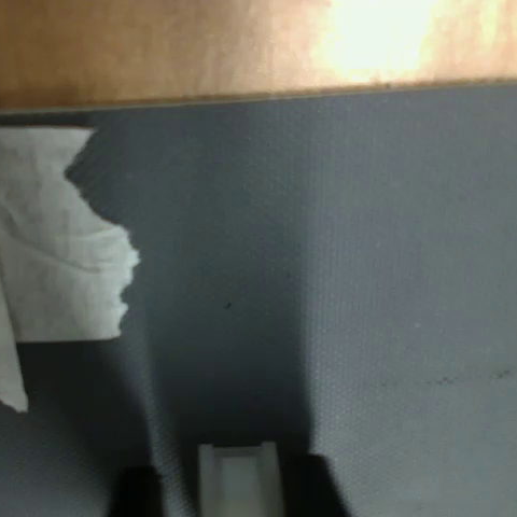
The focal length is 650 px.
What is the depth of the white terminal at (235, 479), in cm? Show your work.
Actual size ≈ 1.2 cm
Edges: (199, 480), (282, 479)
Size in pixels = √((282 − 199)² + (480 − 479)²) = 83 px
Distance from the camera = focal length × actual size / size in pixels = 650 × 1.2 / 83 = 9.4 cm
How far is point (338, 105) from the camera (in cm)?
7.3
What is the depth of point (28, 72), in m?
0.071
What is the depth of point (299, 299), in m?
0.087
